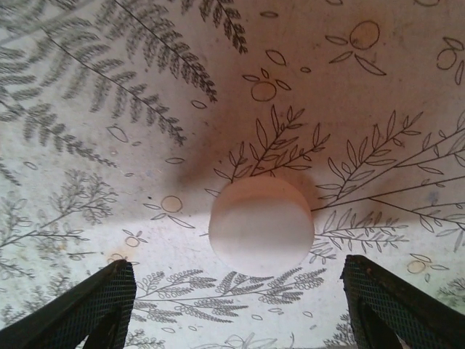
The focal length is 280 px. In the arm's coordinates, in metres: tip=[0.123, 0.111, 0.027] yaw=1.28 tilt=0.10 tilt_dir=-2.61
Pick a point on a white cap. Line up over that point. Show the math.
White cap: at (261, 225)
Going straight down, the gripper lands at: (241, 248)
Gap right in the picture ≈ 0.008 m
Gap up in the picture ≈ 0.010 m
Picture right, in the arm's axes = (cos(yaw), sin(yaw)) = (cos(1.28), sin(1.28)) = (0.287, 0.958)
Picture up, in the arm's axes = (-sin(yaw), cos(yaw)) = (-0.958, 0.287)
Move = gap right · picture right + gap up · picture up = 0.008 · (0.287, 0.958) + 0.010 · (-0.958, 0.287) = (-0.007, 0.011) m
Goal = tip + move = (0.123, 0.111) + (-0.007, 0.011) = (0.116, 0.122) m
Length of the move = √((-0.007)² + 0.011²) = 0.013 m
Lined up before moving (within 0.02 m)? 0.013 < 0.02, so yes
